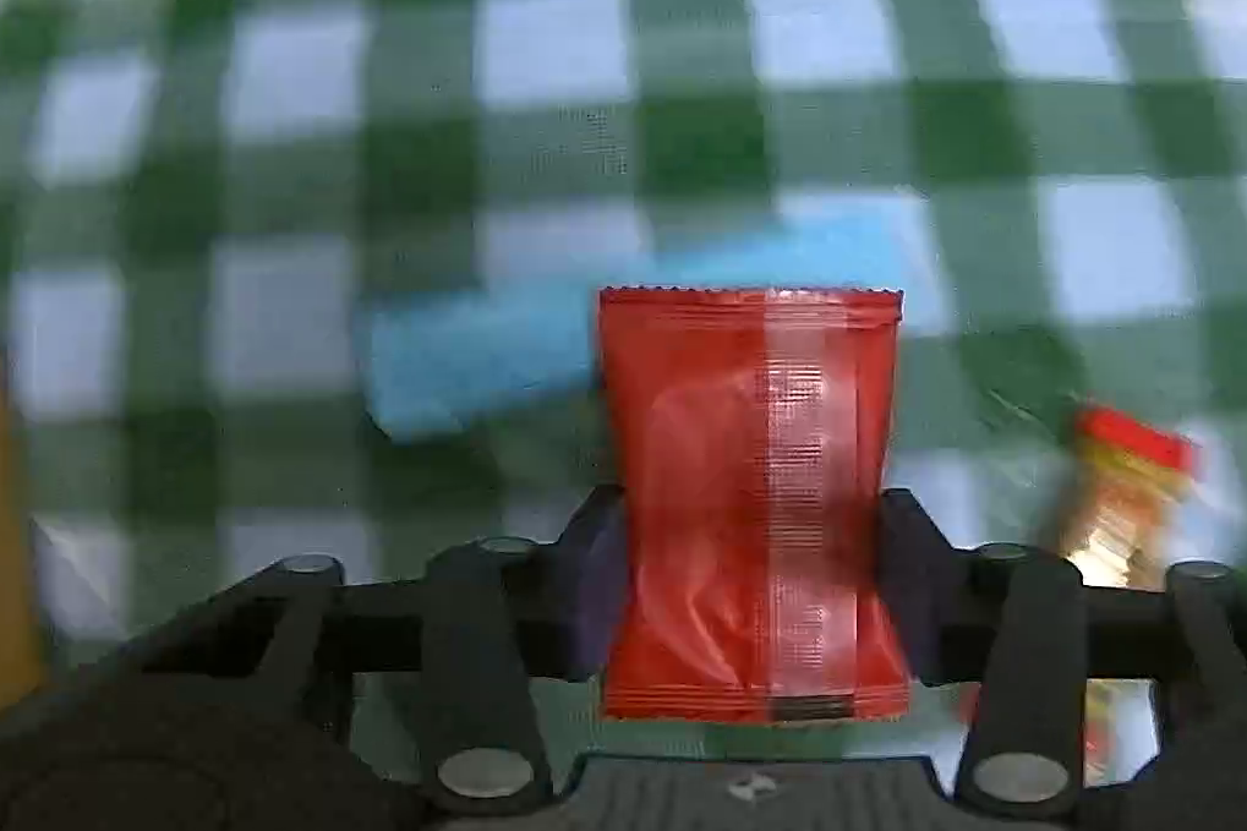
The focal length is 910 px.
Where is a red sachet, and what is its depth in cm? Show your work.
Location: (753, 405)
Edges: (750, 291), (756, 721)
Size in the image = √((756 - 750)² + (721 - 291)²) = 430 px
Physical size ≈ 7.3 cm
Depth = focal length × physical size / size in the image = 910 × 7.3 / 430 = 15.4 cm
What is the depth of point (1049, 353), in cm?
18.1
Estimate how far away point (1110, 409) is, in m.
0.177
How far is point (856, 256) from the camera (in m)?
0.183
